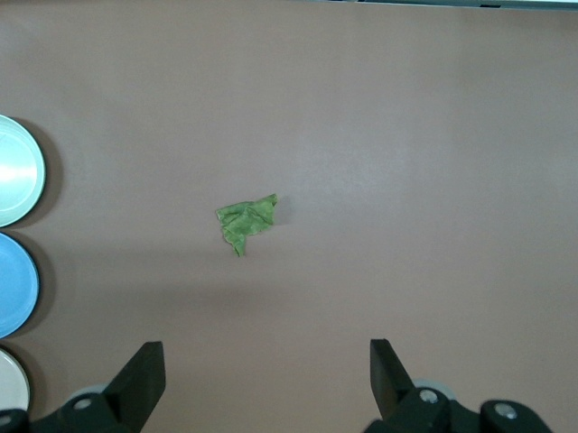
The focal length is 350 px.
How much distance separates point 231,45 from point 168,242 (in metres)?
0.367

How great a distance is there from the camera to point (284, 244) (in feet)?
2.062

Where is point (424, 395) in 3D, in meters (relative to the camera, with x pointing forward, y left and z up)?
(0.104, -0.040, -0.054)

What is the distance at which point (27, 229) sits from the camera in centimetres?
61.8

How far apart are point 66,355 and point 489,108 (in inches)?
35.02

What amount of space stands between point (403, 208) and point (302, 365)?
1.115 feet

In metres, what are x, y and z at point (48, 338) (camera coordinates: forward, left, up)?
(0.626, 0.439, -0.219)

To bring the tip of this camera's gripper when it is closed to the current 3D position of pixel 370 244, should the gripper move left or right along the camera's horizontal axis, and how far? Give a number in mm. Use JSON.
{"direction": "right", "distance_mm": 155}

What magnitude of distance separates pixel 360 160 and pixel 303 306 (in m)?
0.283

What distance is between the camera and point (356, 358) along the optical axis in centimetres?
64.0

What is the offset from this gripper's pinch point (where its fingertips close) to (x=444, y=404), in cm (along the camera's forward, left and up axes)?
(-6.3, -5.5, 0.5)

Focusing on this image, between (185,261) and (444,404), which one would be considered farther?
(185,261)

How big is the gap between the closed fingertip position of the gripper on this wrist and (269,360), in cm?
51.4

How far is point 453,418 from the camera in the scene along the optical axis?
0.098 m

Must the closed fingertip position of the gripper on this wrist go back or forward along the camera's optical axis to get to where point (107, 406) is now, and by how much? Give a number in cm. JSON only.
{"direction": "back", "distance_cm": 5.9}

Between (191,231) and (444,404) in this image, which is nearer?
(444,404)

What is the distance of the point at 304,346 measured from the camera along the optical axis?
2.089ft

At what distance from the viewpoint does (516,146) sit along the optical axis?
631 millimetres

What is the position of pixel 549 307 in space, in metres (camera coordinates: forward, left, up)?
(0.644, -0.481, -0.166)

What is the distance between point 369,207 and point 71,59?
58.8cm

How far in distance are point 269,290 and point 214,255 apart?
4.59 inches

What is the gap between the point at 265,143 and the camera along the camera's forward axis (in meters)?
0.621

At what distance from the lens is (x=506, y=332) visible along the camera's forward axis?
0.644 meters

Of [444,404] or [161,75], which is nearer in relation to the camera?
[444,404]

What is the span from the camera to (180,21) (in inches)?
24.00
